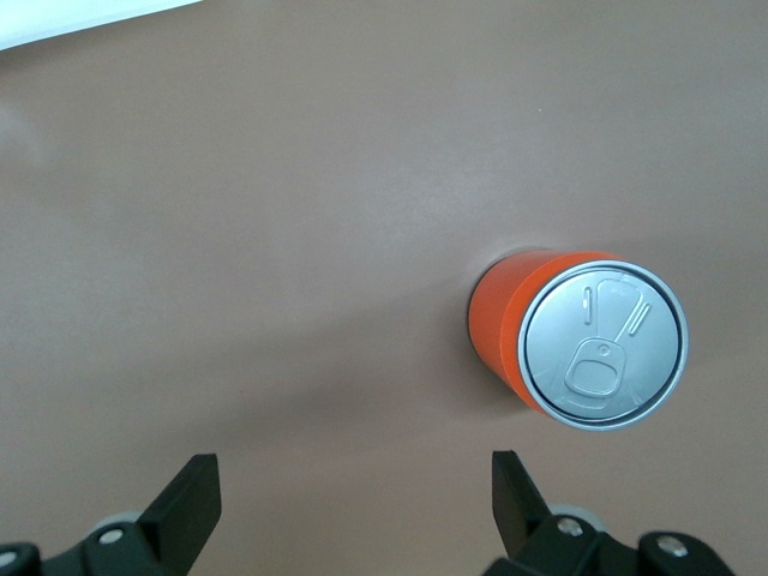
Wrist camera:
**How far is the can in front of your fingers, counting only the gripper's forward direction? (Unit: inches) Leave out the unit.**
10.9

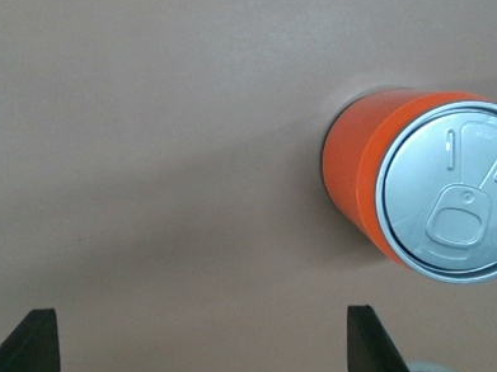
**How far is the can in front of your fingers, counting only the gripper's forward direction? (Unit: inches) Leave out the unit.**
10.7

